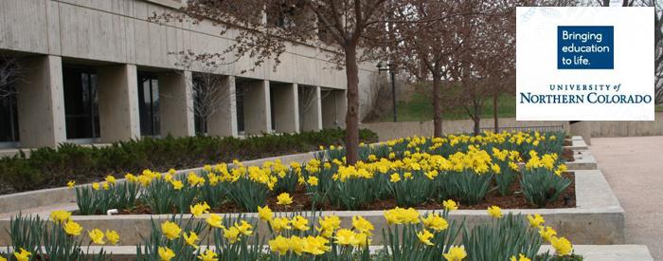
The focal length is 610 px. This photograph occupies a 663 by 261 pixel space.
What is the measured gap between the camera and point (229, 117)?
21703 millimetres

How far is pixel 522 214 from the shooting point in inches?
164

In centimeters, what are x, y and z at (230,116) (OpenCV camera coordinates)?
(-359, -51, 2169)

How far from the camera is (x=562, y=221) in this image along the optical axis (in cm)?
431

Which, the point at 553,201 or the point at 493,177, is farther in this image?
the point at 493,177

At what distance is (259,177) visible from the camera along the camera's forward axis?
5453 millimetres

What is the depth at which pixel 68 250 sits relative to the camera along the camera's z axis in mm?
3041

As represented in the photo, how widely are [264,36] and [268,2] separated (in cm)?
68

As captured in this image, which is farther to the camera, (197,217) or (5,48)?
(5,48)

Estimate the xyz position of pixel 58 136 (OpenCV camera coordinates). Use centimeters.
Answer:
(-652, 14, 1455)

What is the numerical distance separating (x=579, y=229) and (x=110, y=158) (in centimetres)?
823

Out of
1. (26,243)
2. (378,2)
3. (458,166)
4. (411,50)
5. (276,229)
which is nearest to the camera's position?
(276,229)

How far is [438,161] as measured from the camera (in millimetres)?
6609

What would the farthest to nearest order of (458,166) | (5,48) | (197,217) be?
(5,48) → (458,166) → (197,217)

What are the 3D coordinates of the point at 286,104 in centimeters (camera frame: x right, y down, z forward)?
(-199, -113, 2700)

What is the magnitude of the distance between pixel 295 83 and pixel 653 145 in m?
13.9

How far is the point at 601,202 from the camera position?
4691mm

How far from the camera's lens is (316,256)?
2.67 metres

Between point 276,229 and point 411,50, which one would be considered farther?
point 411,50

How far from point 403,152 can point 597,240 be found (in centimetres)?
646

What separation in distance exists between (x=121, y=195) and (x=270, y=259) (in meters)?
3.21

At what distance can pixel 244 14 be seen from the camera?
838 centimetres

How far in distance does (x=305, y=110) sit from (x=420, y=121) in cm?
715
